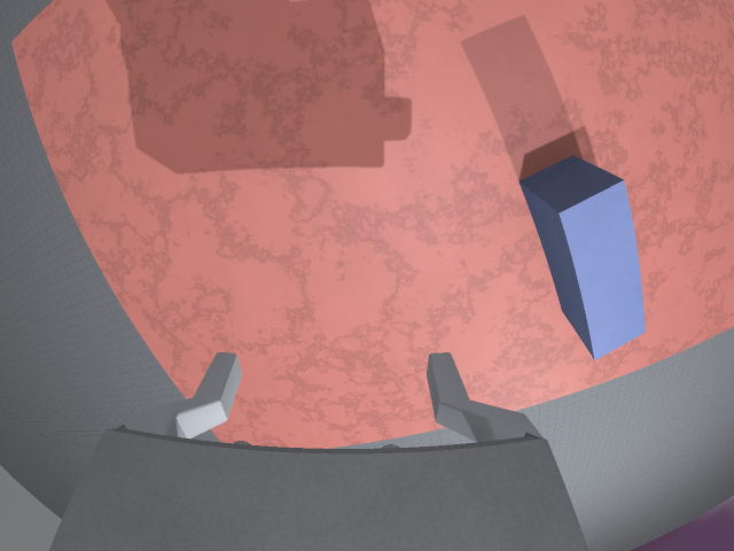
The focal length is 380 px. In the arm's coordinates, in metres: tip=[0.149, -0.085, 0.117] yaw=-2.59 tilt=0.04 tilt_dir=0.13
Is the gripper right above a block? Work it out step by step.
Block: at (590, 250)
Going straight down, the gripper lands at: (353, 210)
Gap right in the image ≈ 0.156 m
Gap up in the image ≈ 0.003 m
Image right, in the arm's axes = (cos(yaw), sin(yaw)) = (cos(-2.59), sin(-2.59)) = (-0.852, -0.524)
Image up, in the arm's axes = (-sin(yaw), cos(yaw)) = (0.524, -0.852)
Move = gap right × image right + gap up × image up = 0.156 × (-0.852, -0.524) + 0.003 × (0.524, -0.852) = (-0.131, -0.084) m
Target = tip + move = (0.149, -0.085) + (-0.131, -0.084) = (0.018, -0.169) m
Length of the move = √((-0.131)² + (-0.084)²) = 0.156 m
Lined up (within 0.02 m)? 0.156 ≥ 0.02, so no
